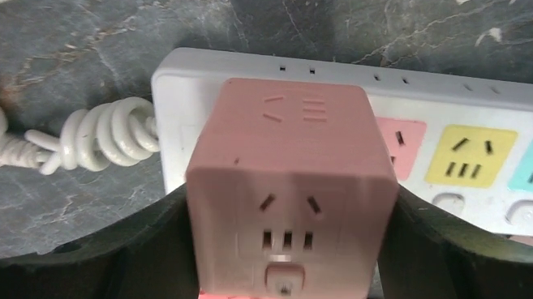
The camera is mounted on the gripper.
> If I put my fingers on the left side of the pink adapter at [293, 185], from the camera's view, are they between the pink adapter and the white power strip?
no
> For the slowest grab of the white power strip, should the gripper parked at the right or left edge of the picture be used?
left
> If the camera fired its flash, would the pink adapter catch more of that light than the white power strip?
yes
